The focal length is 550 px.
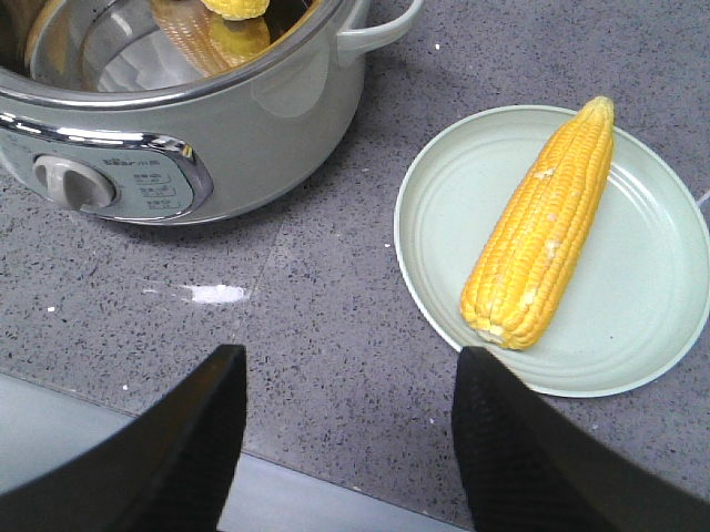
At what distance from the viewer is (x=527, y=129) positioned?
0.39 metres

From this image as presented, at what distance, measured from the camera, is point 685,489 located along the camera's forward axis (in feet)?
1.04

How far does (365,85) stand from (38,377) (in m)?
0.30

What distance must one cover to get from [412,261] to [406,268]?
0.041 feet

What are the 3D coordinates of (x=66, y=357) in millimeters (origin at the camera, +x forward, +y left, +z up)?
(334, 175, -66)

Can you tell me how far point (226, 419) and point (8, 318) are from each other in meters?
0.31

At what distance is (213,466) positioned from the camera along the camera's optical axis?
94 millimetres

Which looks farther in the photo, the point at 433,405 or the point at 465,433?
the point at 433,405

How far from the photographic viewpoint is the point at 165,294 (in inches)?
13.87

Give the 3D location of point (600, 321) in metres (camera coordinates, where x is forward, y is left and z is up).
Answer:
(0.345, -0.152, -0.046)

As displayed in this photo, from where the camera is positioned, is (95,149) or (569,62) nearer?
(95,149)

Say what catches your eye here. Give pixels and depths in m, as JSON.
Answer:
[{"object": "electric pot", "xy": [256, 123], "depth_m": 0.284}, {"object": "pale green plate", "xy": [655, 300], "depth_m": 0.346}]

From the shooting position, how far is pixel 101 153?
26.3 centimetres

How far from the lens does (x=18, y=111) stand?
255 mm

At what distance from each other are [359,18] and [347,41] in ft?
0.06

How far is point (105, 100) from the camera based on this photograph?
0.813 ft

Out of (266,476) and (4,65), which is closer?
(266,476)

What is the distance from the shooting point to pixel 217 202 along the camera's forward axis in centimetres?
31.8
